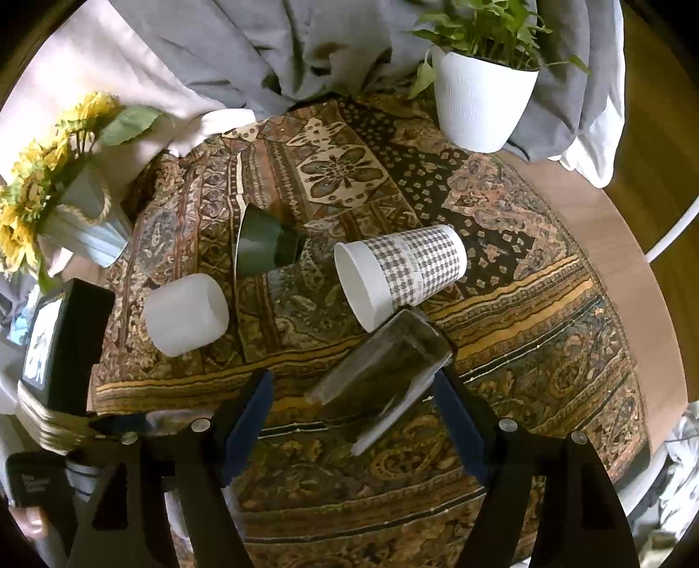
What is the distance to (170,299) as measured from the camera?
190 millimetres

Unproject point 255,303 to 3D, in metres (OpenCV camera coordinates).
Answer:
(-0.094, 0.003, 0.249)

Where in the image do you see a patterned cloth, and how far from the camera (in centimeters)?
[524, 306], 21.9 centimeters

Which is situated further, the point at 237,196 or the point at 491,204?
the point at 237,196

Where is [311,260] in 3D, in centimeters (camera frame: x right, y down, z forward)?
(-4.1, -3.9, 26.2)

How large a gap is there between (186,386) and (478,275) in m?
0.31

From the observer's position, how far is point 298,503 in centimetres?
17.1

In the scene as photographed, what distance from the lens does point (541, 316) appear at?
21.2cm

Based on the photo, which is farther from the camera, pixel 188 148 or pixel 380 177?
pixel 188 148

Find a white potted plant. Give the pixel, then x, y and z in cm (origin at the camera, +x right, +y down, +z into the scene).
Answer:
(481, 96), at (15.0, -23.7, 22.0)

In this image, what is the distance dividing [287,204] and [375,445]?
26.9 cm

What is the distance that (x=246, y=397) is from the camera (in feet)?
0.29

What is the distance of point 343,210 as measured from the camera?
285 millimetres

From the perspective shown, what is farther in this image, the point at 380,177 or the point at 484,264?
the point at 380,177

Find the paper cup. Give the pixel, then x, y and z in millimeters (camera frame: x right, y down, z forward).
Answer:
(402,271), at (34, -19, 180)

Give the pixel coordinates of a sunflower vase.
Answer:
[74,210]

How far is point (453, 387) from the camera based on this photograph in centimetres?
9.1

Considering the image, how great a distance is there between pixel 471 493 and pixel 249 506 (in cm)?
18.8

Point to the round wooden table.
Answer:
(621, 254)

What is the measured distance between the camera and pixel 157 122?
0.787 ft

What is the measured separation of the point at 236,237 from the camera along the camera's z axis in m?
0.29

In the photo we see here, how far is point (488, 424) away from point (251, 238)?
0.691 ft

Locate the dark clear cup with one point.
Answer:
(385, 372)
